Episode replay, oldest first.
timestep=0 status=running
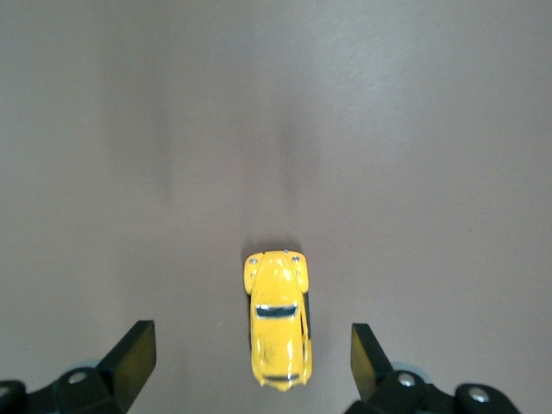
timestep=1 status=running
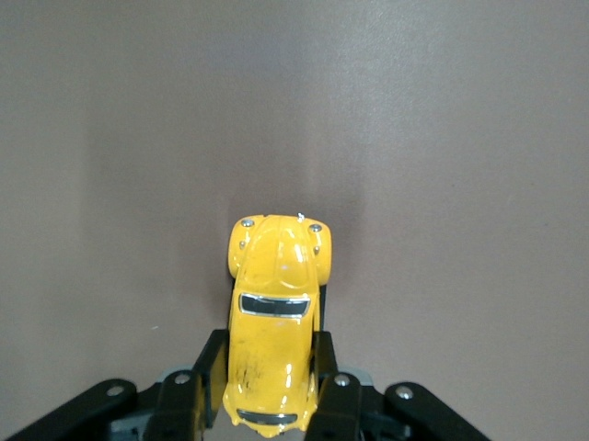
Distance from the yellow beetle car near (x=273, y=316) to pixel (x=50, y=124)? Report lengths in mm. 146
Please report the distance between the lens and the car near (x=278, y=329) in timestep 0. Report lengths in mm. 227
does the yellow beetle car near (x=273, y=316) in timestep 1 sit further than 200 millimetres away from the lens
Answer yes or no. no
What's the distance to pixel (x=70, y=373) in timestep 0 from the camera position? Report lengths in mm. 108
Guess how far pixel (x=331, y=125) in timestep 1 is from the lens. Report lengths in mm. 178
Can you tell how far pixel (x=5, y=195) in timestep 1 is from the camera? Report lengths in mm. 176
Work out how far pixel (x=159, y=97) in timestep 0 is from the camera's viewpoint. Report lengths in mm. 258
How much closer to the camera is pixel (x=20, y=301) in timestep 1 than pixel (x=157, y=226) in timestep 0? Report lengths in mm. 87
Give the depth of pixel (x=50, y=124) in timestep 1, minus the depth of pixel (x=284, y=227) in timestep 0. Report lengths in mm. -85
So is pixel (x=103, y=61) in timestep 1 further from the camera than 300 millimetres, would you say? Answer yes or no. no
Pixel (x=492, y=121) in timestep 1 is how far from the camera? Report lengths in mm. 179
